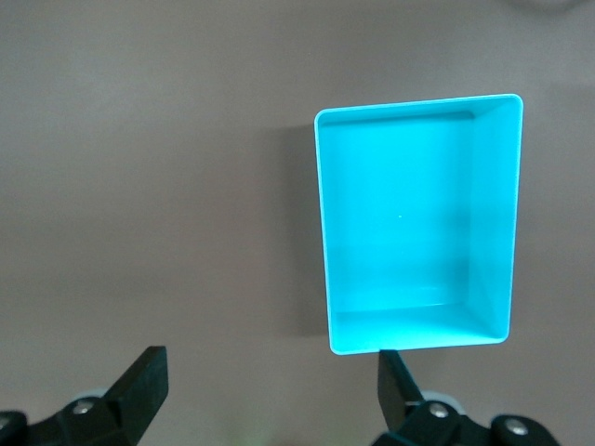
(1) in gripper-cam coordinates, is the turquoise bin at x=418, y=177 an up move or a down move? Tell me briefly.
Solution: Up, as the camera sees it.
(2) Along the gripper's pointing direction, how far is the fingertip plane from the turquoise bin? Tell me briefly.
Solution: Approx. 38.0 centimeters.
(3) left or right to line up w/ the turquoise bin? Tell me briefly.
Solution: My answer: right.
